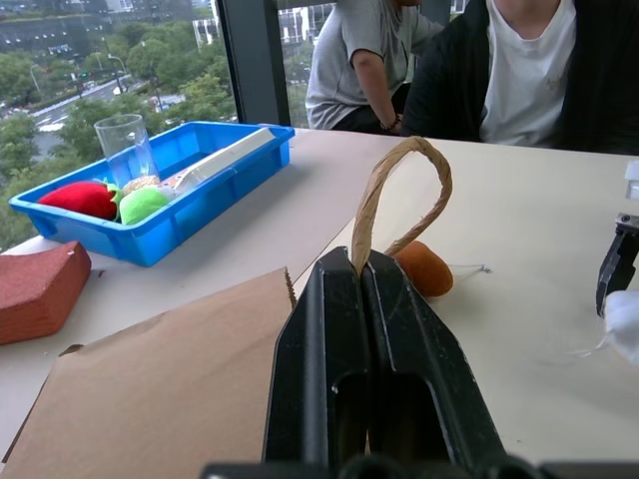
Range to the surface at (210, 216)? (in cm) 52.7 cm.
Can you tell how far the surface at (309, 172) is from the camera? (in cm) 65.0 cm.
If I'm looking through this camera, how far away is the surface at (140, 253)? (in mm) 440 mm.
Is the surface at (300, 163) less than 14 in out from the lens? No.
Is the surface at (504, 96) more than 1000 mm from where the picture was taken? No.
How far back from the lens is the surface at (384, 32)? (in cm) 108.0 cm.
